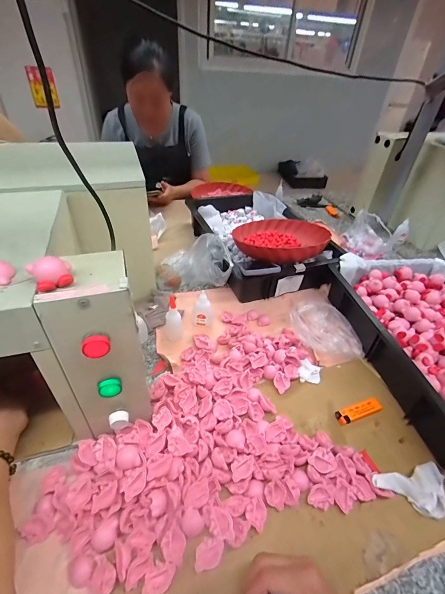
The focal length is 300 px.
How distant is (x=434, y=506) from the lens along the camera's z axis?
1.302 ft

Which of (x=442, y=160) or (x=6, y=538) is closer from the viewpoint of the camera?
(x=6, y=538)

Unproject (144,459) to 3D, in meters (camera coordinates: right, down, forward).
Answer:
(-0.105, 0.220, 0.401)

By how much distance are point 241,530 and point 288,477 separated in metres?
0.092

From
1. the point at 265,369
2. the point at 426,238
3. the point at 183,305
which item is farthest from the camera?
the point at 426,238

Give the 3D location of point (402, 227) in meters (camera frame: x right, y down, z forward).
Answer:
(0.613, -0.237, 1.006)

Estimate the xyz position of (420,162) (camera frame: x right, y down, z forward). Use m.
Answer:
(0.623, -0.424, 0.931)

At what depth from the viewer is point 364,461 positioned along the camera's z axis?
44.3 centimetres

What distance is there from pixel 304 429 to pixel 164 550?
0.262 metres

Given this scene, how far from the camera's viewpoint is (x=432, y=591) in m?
0.349

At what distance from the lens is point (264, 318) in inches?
27.03

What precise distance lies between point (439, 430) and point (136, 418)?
1.609 feet

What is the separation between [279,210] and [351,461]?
77.5cm

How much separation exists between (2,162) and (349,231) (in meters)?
0.986

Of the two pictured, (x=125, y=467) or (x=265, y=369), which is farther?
(x=265, y=369)

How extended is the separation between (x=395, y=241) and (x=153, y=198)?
0.871 metres

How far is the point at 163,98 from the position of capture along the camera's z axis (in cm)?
100.6

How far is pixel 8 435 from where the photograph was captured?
42.3cm

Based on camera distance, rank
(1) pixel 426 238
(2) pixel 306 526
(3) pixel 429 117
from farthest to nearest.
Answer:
(1) pixel 426 238 > (3) pixel 429 117 > (2) pixel 306 526

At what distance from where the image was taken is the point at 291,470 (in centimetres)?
42.2

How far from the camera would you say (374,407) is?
513 millimetres

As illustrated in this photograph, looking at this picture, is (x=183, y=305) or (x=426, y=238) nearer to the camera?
(x=183, y=305)

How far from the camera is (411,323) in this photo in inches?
24.69
